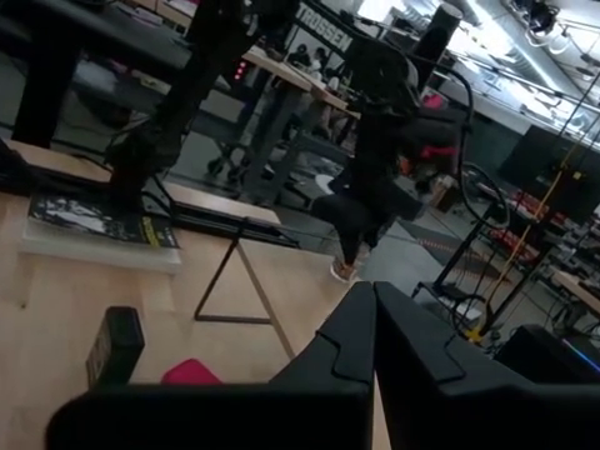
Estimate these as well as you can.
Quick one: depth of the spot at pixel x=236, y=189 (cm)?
310.0 centimetres
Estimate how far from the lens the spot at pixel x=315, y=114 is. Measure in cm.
284.0 centimetres
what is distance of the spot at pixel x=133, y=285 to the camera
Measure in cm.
61.5 centimetres
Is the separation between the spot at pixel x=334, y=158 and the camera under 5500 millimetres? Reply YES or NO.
YES
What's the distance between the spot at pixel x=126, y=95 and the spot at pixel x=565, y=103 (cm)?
513.9 centimetres
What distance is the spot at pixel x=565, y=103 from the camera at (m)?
4.957 metres
